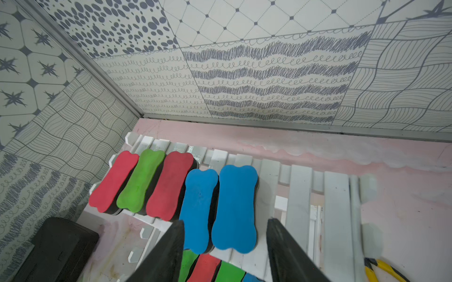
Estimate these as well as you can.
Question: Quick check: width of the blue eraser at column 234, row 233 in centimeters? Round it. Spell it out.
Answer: three centimetres

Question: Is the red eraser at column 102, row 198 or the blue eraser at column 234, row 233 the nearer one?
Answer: the blue eraser

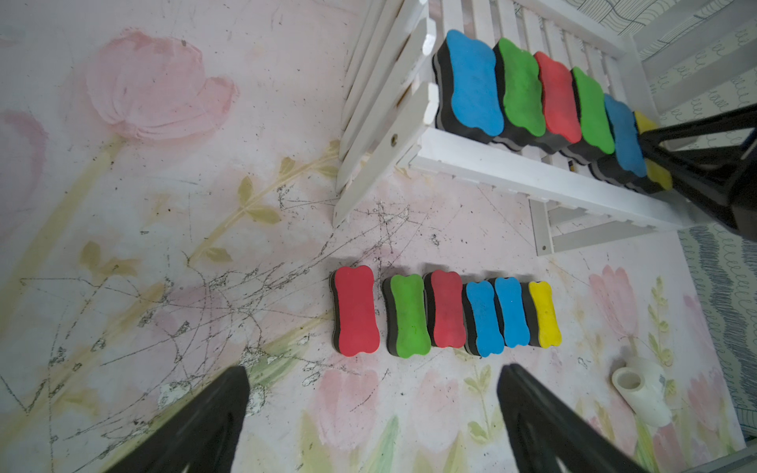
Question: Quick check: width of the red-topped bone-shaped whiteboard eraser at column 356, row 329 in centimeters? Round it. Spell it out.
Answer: four centimetres

